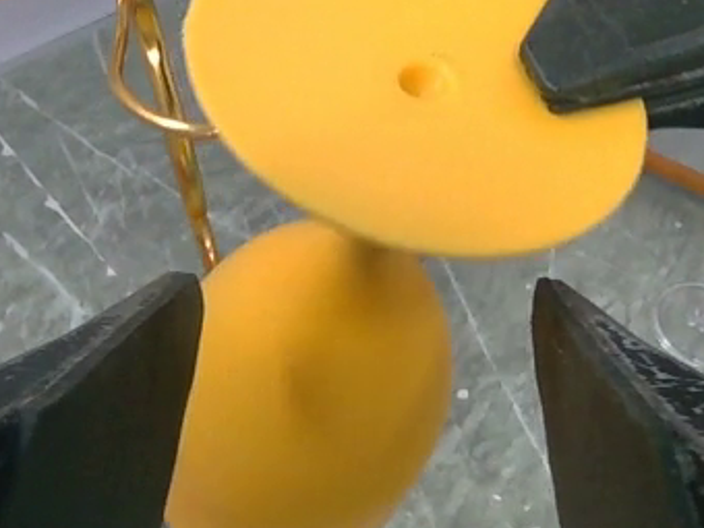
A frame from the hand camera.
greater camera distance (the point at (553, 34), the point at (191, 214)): point at (191, 214)
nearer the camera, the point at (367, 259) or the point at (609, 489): point at (609, 489)
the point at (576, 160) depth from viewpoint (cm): 12.2
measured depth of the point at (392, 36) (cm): 12.9
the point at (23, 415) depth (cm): 9.2
